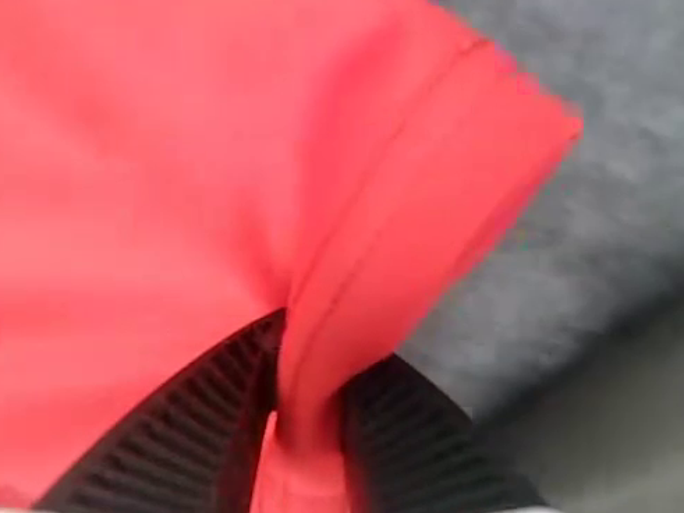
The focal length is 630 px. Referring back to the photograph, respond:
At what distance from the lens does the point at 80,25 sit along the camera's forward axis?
116mm

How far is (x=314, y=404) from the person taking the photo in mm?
124

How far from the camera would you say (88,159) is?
129mm

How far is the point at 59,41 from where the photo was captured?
0.386ft

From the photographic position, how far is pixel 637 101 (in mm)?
124

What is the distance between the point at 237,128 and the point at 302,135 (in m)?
0.013

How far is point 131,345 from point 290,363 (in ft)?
0.156

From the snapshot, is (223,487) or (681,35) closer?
(223,487)

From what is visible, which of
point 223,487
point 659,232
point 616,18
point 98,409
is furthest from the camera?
point 98,409

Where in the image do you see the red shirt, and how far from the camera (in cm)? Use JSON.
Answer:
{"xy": [103, 174], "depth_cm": 13.0}

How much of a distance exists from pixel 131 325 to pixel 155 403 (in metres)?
0.052

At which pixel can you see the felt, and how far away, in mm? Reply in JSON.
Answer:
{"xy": [158, 159], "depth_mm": 128}

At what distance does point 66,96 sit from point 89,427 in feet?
0.272

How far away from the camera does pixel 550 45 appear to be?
0.119 metres

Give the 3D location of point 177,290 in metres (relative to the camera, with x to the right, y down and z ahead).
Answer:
(-0.037, 0.008, 0.143)

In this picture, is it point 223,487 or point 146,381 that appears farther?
point 146,381

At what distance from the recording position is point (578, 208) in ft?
0.442

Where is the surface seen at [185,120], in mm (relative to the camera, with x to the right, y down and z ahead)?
(-31, -27, 124)

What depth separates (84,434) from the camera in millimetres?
161
